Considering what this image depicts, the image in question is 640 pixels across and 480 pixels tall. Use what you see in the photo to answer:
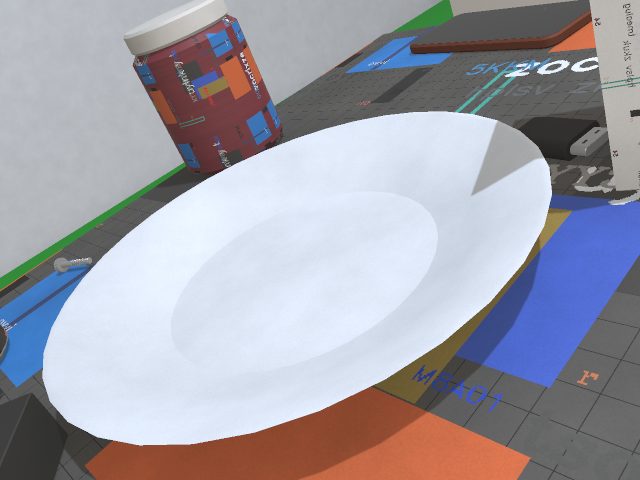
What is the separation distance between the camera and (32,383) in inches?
11.05

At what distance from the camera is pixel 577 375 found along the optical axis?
0.559ft

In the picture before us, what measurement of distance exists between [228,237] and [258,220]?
19 millimetres

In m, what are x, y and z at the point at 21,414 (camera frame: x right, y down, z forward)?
(-0.109, 0.064, 0.214)

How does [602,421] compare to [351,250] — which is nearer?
[602,421]

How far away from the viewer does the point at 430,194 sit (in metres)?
0.278

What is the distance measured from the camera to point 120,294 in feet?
0.952

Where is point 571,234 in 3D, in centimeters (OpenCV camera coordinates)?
(9.6, -0.2, 22.5)

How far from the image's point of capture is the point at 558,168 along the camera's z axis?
0.878 feet

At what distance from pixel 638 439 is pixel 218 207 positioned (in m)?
0.247

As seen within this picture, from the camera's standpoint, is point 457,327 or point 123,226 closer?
point 457,327

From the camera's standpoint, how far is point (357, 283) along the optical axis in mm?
243

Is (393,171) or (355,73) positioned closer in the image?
(393,171)

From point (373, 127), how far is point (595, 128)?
0.381 ft

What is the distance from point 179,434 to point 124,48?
8.942 ft

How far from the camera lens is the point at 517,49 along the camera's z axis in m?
0.418

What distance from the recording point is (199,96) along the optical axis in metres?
0.395
